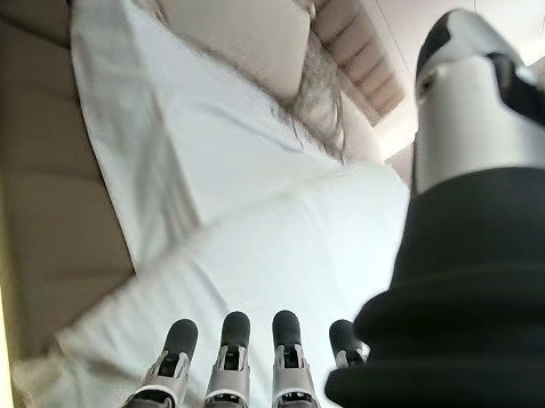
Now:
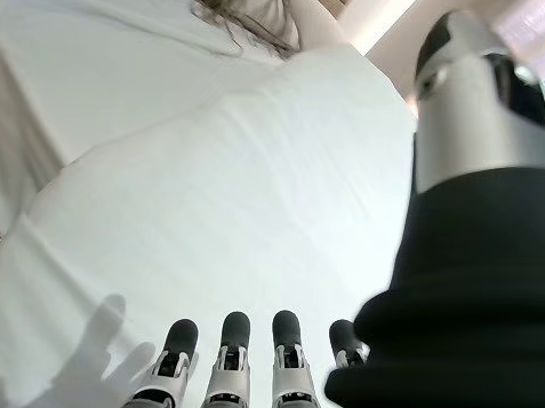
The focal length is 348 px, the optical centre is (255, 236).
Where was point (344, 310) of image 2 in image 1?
hidden
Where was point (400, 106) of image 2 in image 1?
hidden
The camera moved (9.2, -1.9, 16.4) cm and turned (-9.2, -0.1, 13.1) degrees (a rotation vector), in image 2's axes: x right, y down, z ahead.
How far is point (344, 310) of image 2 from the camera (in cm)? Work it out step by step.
Same point in image 1: hidden, so can't triangulate
Estimated depth ~ 34.2 cm
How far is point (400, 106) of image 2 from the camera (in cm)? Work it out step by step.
Same point in image 1: hidden, so can't triangulate
Estimated depth ~ 74.5 cm
